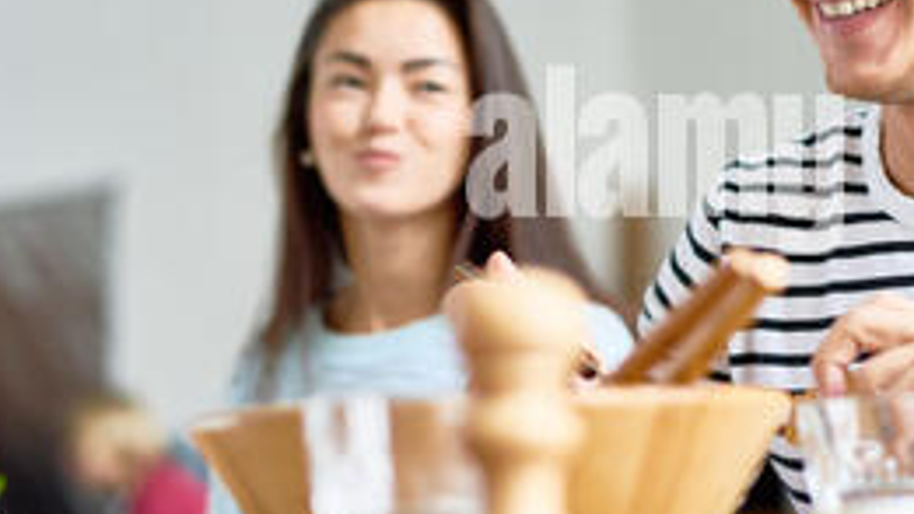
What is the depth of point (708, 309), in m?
0.785
